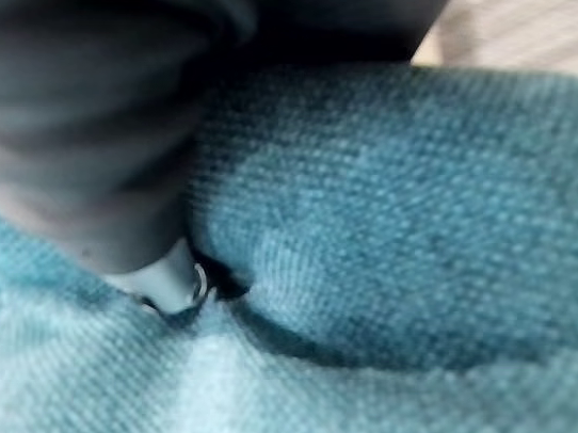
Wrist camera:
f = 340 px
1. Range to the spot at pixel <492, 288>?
7.0cm.
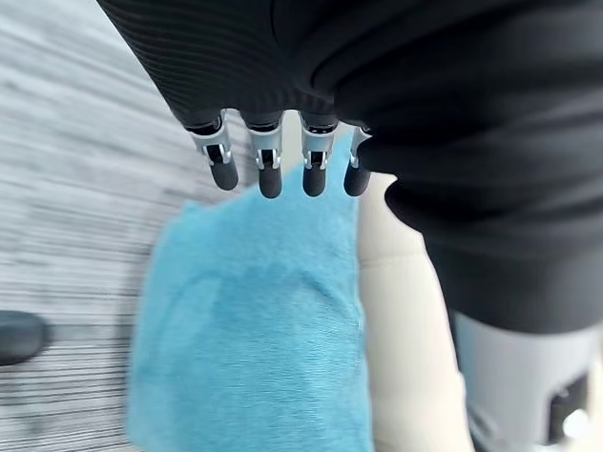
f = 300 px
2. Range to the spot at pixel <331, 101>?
8.0cm.
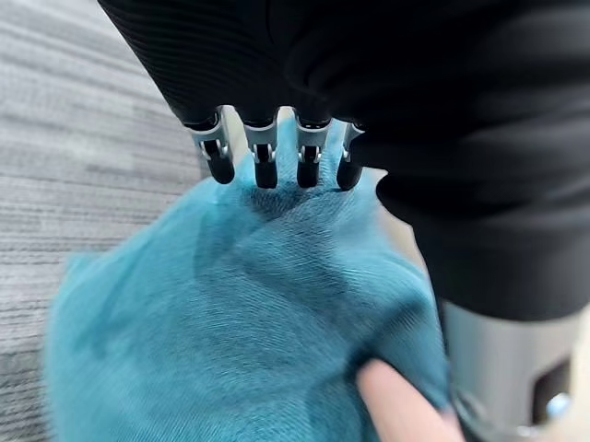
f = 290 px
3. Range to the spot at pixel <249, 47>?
7.1cm.
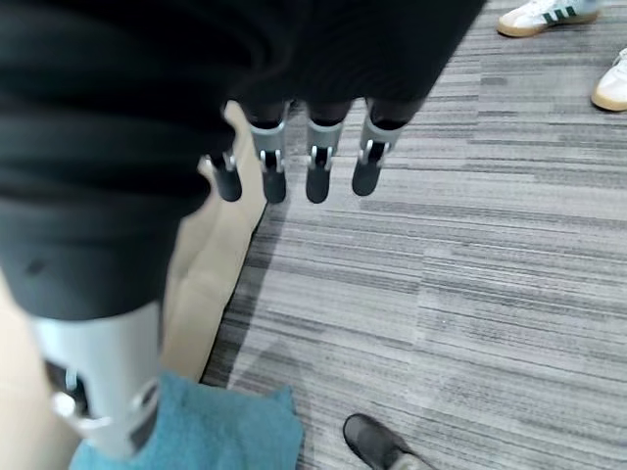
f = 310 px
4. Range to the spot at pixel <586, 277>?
55.9cm.
